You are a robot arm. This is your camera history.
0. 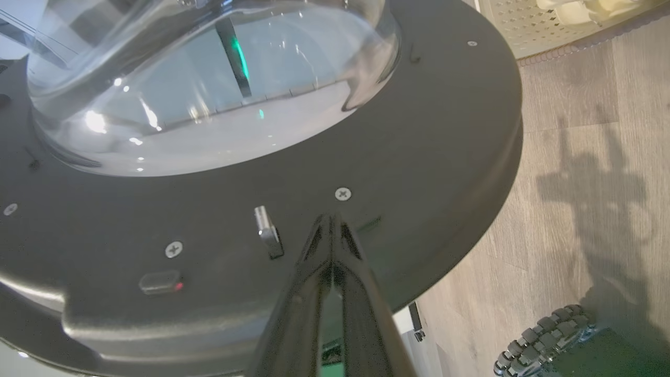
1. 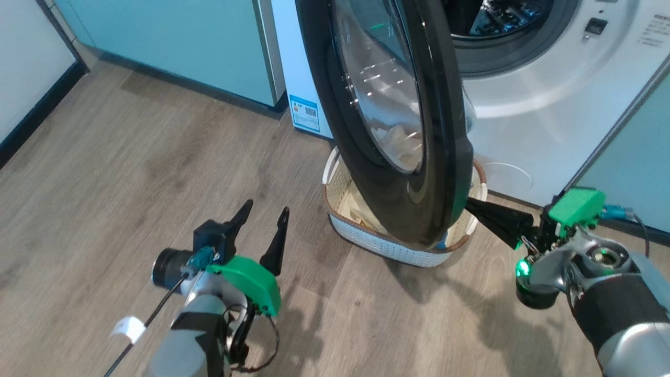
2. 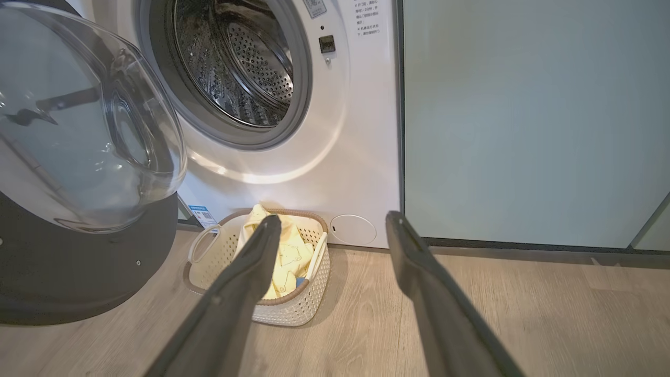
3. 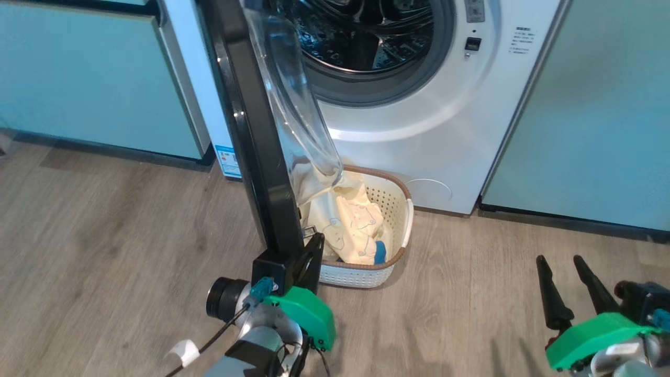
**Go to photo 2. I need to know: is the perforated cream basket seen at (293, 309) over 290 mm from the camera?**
yes

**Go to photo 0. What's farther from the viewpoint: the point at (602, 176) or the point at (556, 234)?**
point at (556, 234)

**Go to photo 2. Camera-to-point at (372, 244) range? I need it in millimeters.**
647

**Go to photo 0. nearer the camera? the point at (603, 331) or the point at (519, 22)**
point at (519, 22)

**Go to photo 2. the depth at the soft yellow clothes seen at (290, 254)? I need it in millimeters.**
590

